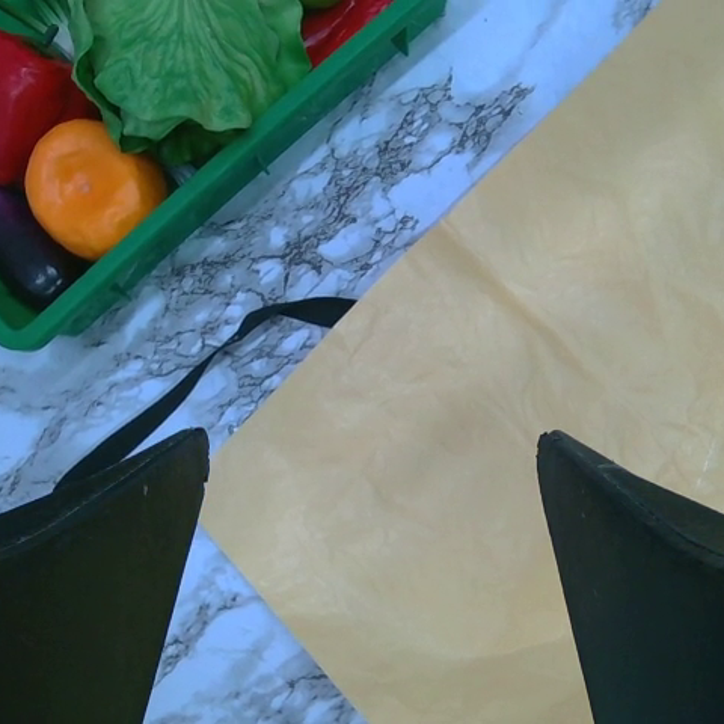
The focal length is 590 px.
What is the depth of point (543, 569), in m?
0.373
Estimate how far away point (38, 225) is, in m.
0.363
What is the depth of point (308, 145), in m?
0.404
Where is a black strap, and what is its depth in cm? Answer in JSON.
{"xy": [322, 309], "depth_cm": 39.6}
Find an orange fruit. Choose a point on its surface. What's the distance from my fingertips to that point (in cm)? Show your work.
Where the fingertips would meet: pixel (369, 443), depth: about 14.9 cm
Orange fruit: pixel (91, 192), depth: about 34.5 cm
Ahead = object depth - fingertip depth = 34.5 - 14.9 = 19.6 cm
Right of the fingertips: about -17.2 cm
Down from the fingertips: about -12.3 cm
Total distance = sqrt(ahead^2 + right^2 + down^2) = sqrt(19.6^2 + (-17.2)^2 + (-12.3)^2) = 28.8 cm
